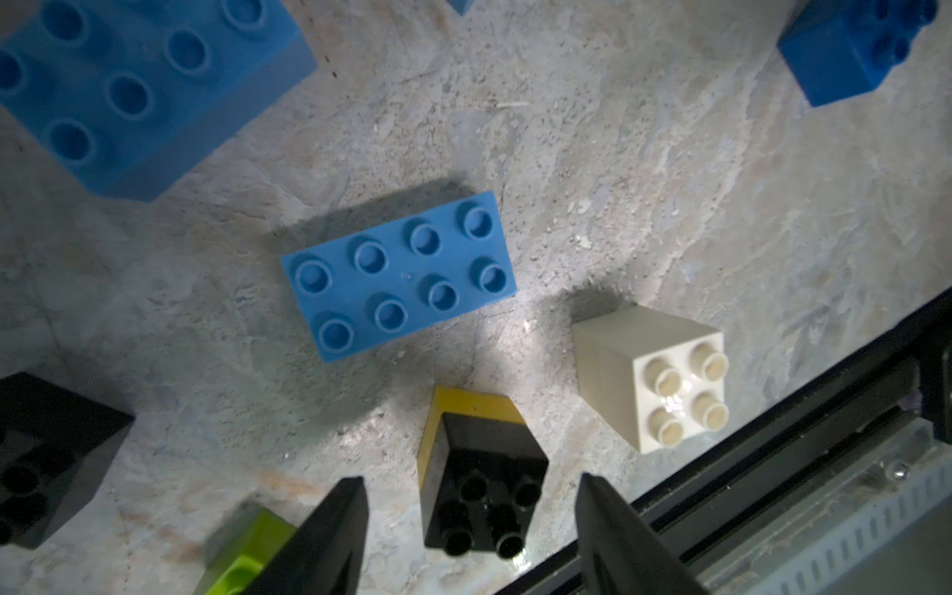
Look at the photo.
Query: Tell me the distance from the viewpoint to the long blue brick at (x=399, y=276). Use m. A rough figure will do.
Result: 0.10
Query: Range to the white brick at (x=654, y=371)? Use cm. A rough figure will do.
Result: 10
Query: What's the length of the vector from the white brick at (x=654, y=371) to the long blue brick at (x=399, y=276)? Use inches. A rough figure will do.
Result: 3
